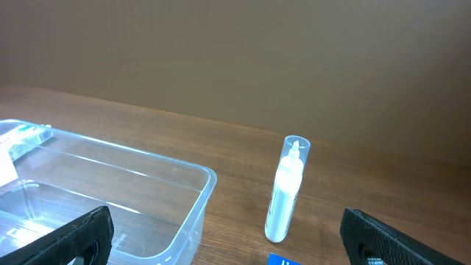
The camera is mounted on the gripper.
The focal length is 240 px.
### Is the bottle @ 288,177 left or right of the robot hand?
Hmm, right.

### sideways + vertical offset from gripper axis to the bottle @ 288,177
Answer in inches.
The sideways and vertical offset from the gripper's axis to the bottle @ 288,177 is 2.4 in to the right and 3.5 in down.

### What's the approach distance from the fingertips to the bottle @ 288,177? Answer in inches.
6.1 in along the approach axis.

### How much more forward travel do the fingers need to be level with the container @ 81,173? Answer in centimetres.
25.1 cm from the fingertips.

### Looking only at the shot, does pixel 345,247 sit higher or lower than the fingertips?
Pixel 345,247 is lower in the shot.

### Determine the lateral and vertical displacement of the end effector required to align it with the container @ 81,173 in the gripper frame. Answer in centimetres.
You'd move 25.1 cm to the left and 15.2 cm down.

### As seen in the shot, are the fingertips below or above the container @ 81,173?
The fingertips appear below the container @ 81,173 in the shot.

